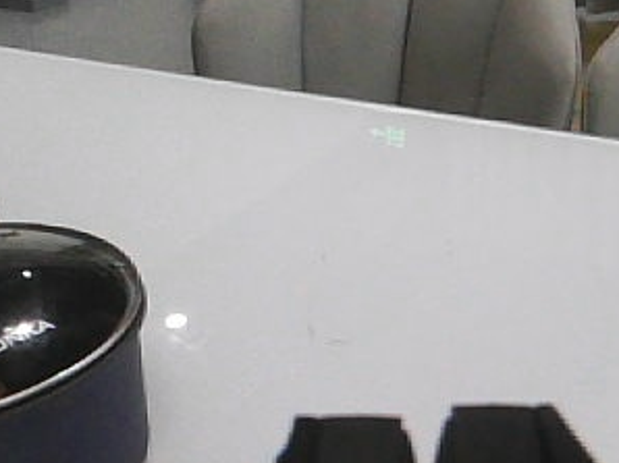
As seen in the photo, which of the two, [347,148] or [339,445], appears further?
[347,148]

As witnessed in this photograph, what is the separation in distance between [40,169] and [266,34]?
462 millimetres

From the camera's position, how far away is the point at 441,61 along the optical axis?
1209mm

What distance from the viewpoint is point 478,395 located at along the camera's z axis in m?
0.544

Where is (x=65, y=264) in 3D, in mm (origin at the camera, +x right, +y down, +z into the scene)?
(-116, 16, 505)

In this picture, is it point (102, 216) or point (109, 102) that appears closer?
point (102, 216)

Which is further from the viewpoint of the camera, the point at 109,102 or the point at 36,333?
the point at 109,102

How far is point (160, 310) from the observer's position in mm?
643

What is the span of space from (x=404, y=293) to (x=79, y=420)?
0.265m

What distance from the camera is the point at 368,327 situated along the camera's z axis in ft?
2.010

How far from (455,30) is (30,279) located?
81.0 cm

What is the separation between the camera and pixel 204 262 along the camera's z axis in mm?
698

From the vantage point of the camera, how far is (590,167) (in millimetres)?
813

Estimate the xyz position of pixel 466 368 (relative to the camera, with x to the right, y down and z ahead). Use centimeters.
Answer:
(8.8, 7.7, 56.6)

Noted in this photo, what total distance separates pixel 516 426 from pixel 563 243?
61.4cm

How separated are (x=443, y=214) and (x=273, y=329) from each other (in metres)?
0.191

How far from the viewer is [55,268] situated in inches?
19.67

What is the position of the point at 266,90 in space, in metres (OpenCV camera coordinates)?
(-0.042, -0.140, 1.017)

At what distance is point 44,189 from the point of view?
2.698 feet

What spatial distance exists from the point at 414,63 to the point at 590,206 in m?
0.534

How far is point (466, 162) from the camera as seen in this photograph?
833mm

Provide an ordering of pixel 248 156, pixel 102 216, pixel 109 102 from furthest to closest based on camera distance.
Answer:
pixel 109 102 > pixel 248 156 > pixel 102 216

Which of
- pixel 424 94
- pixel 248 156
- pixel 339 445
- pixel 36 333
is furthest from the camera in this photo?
pixel 424 94
